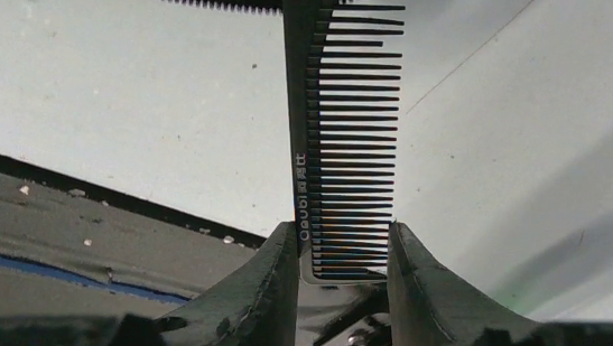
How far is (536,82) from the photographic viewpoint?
0.565 feet

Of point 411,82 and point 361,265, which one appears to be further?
point 411,82

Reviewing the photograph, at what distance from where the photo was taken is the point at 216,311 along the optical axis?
80 mm

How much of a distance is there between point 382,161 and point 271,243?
0.120ft

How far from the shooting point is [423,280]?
94 millimetres

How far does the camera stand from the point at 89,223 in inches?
8.45

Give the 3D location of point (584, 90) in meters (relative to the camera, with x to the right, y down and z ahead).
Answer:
(0.106, -0.032, 0.176)

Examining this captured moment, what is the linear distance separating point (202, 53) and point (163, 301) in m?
0.15

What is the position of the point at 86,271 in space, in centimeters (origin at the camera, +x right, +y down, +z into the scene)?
(-10.5, 4.8, 24.0)

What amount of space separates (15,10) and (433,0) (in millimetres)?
122

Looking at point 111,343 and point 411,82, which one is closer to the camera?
point 111,343

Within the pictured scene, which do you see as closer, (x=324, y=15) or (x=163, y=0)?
(x=324, y=15)

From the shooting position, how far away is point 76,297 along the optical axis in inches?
9.97

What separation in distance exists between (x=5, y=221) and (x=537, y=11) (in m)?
0.22

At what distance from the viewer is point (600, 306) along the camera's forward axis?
322 millimetres

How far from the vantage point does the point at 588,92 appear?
0.579 ft

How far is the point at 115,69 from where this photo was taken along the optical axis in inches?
6.29
